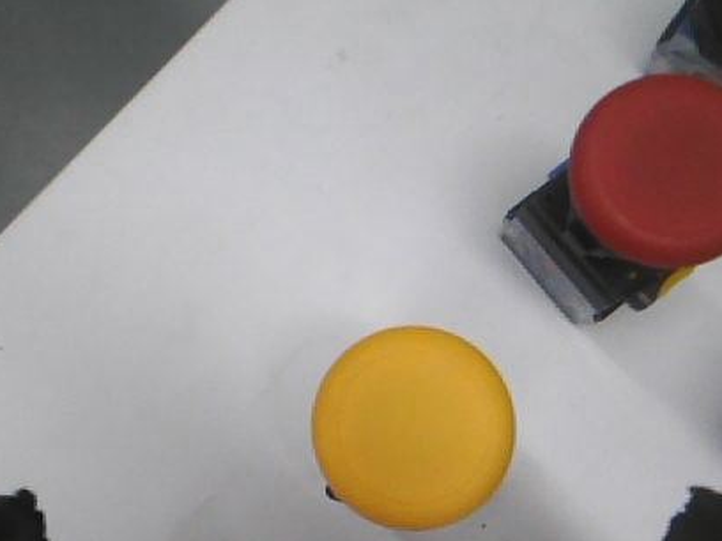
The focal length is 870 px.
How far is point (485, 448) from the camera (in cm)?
16.0
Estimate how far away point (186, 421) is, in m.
0.235
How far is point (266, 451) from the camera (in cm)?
23.4
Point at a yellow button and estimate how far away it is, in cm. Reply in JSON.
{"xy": [413, 418], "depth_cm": 16.0}
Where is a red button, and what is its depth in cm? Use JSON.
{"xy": [668, 172], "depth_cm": 16.7}
